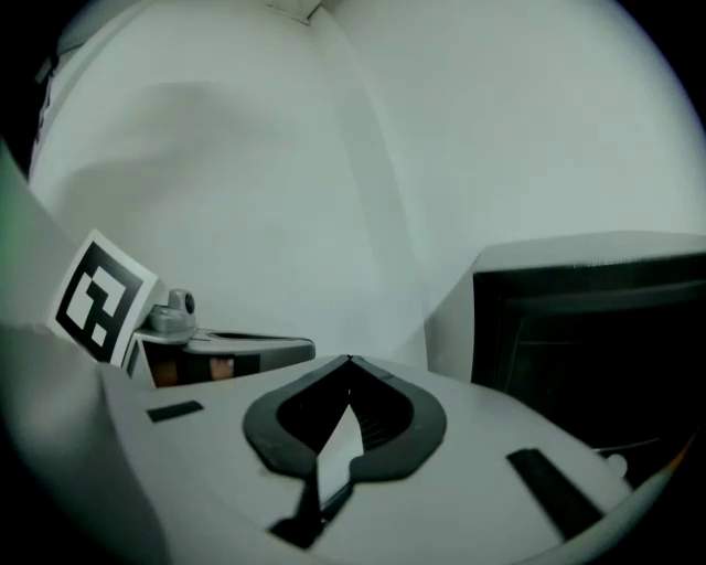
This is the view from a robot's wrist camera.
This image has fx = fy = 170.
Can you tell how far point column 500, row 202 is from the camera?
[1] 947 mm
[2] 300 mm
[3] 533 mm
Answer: 2
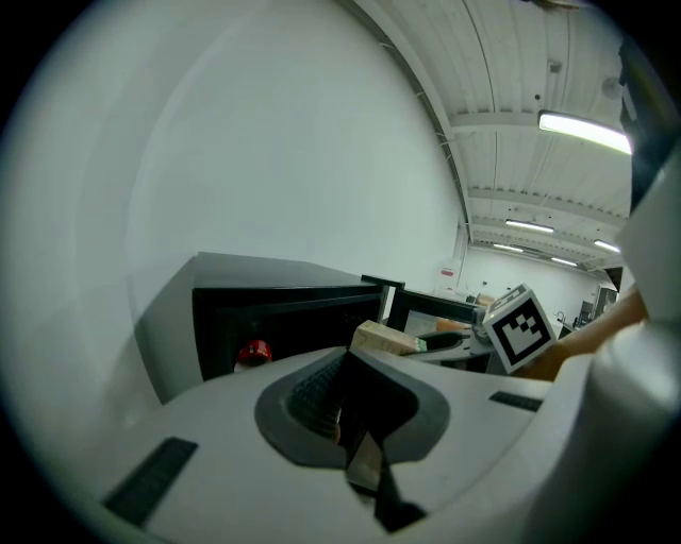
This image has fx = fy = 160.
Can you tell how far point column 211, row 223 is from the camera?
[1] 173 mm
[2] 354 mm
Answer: 2
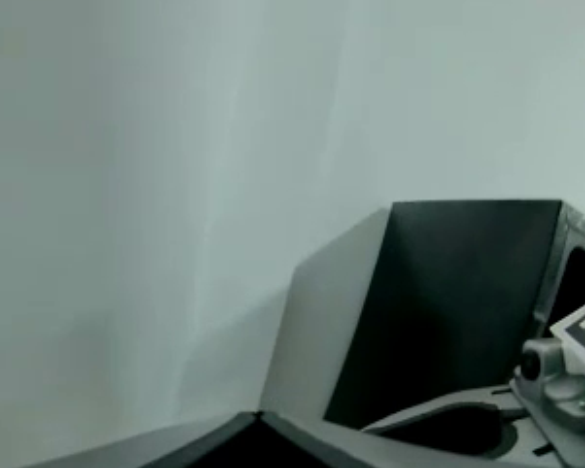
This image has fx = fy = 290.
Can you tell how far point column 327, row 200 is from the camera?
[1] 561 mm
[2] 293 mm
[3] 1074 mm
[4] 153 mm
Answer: 1
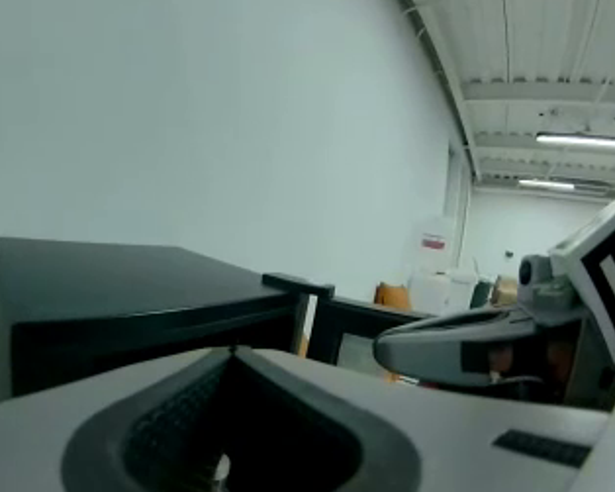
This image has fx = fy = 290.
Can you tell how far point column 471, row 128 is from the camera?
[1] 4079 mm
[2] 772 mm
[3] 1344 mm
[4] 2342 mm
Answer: 1
